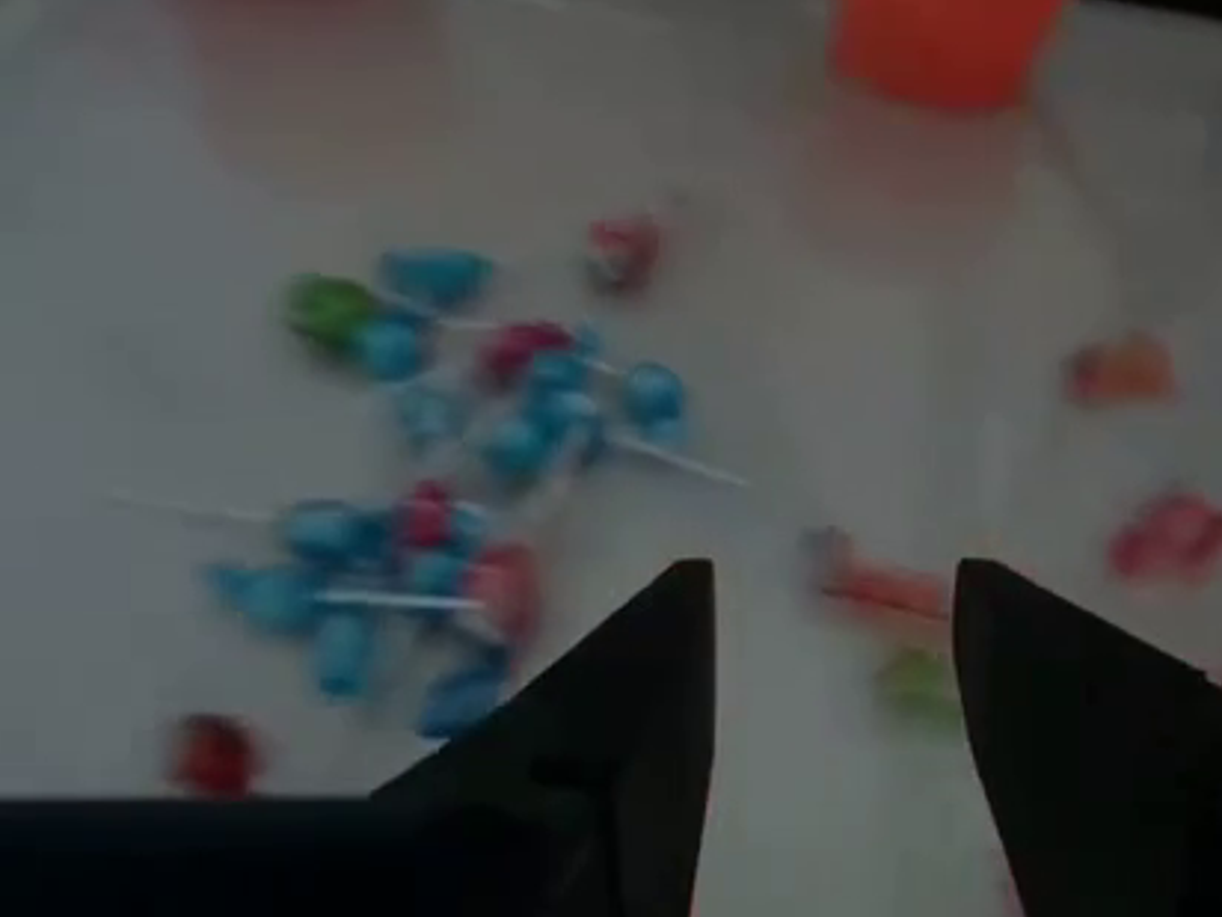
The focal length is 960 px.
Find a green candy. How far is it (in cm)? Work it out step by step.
Position in the image: (327, 301)
Edges: (293, 282), (357, 330)
Apparent span = sqrt((357 - 293)**2 + (330 - 282)**2) = 80 px
Physical span ~ 3.1 cm
Distance = focal length * physical span / apparent span = 960 * 3.1 / 80 = 37.2 cm
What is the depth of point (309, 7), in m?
0.49
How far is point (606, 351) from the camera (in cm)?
38.0
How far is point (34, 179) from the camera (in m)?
0.40
